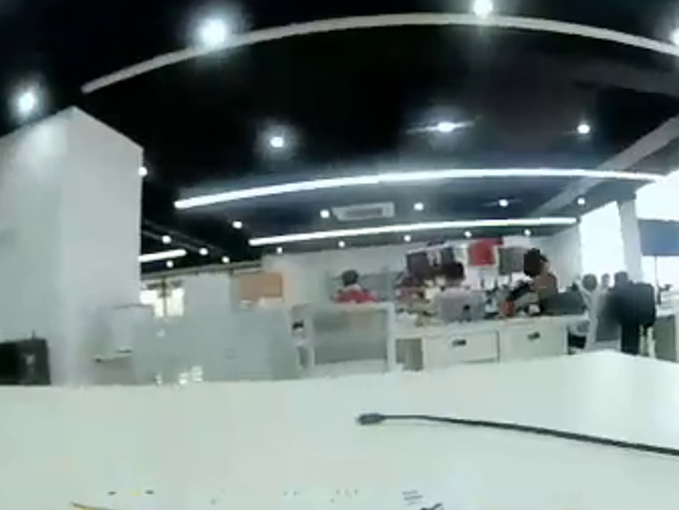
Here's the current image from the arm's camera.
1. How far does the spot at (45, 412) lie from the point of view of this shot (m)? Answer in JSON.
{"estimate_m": 0.60}
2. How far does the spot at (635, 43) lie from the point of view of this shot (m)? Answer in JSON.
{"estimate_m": 2.27}
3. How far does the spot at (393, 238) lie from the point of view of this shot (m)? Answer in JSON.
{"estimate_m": 5.37}
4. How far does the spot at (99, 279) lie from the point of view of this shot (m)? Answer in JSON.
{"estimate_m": 2.67}
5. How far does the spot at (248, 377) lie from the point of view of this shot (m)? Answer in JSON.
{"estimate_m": 1.11}
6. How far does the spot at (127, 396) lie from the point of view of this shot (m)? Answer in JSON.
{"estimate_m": 0.77}
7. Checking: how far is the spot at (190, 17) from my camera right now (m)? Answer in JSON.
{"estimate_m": 2.47}
